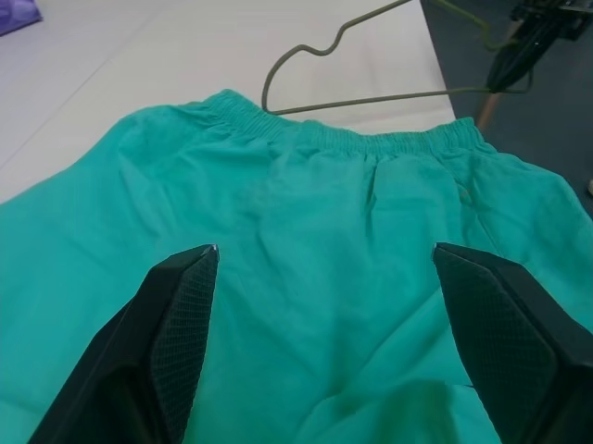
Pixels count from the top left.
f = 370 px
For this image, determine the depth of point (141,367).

59 millimeters

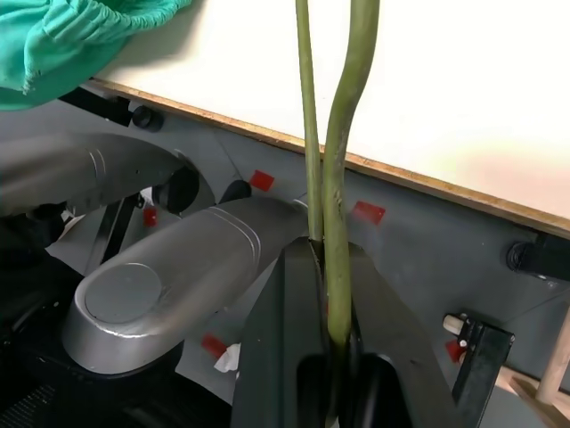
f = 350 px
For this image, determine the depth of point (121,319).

256 millimeters

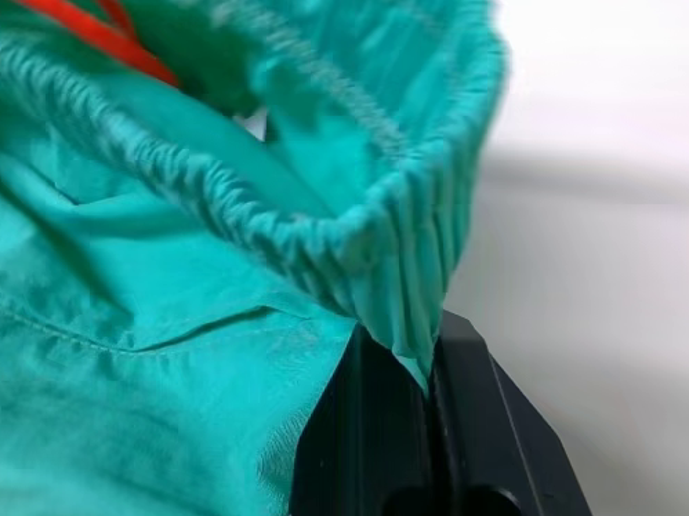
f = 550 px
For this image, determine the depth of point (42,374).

120 millimeters

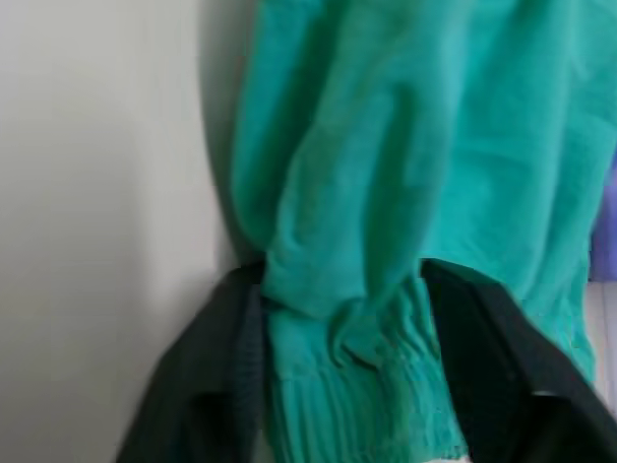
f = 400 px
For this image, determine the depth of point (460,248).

118 millimeters

